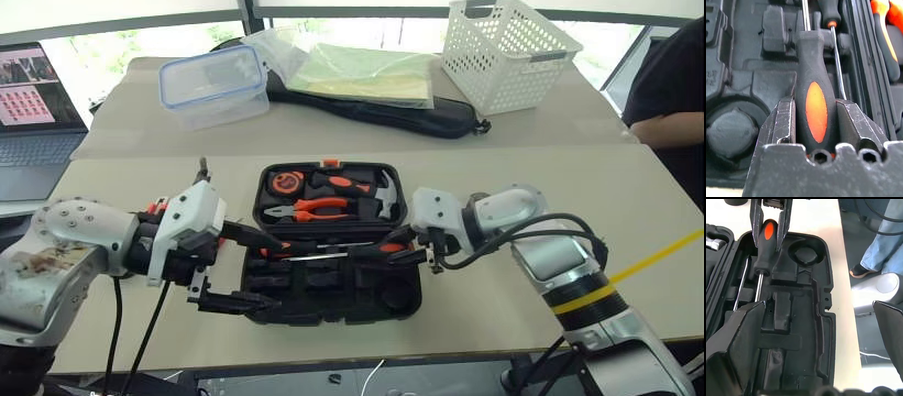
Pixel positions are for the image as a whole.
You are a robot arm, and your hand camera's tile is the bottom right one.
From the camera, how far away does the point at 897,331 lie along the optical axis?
0.249 feet

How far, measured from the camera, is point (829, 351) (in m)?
0.171

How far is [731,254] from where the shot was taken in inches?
9.15

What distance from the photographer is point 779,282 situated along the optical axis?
226 millimetres

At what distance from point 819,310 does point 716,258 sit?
162 millimetres

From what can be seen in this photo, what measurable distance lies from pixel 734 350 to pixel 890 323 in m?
0.074

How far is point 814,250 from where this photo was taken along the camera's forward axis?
10.27 inches

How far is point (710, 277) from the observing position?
0.207m

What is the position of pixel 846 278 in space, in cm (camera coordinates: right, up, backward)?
(6.7, 3.1, -26.1)

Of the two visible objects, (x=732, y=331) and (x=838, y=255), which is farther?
(x=838, y=255)

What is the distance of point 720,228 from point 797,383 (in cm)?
25.3

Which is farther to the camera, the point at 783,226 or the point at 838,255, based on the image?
the point at 838,255

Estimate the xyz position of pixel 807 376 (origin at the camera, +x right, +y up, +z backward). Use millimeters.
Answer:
(3, -84, -171)

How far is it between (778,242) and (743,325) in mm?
169

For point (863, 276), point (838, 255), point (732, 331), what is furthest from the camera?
point (863, 276)

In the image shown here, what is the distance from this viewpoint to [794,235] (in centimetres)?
26.1

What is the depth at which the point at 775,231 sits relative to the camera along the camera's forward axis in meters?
0.214
